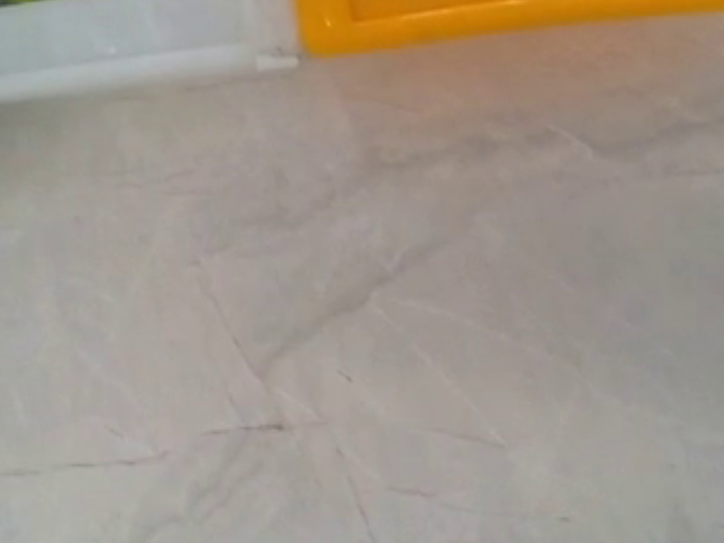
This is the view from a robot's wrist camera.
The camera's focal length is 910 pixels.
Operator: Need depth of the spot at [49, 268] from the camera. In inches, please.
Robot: 11.5
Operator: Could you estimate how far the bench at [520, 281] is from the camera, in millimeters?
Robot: 249
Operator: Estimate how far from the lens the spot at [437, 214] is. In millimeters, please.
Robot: 261
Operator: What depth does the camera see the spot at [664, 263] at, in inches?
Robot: 9.4
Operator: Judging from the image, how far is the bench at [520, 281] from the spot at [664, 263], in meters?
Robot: 0.037
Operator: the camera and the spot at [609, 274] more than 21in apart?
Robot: no
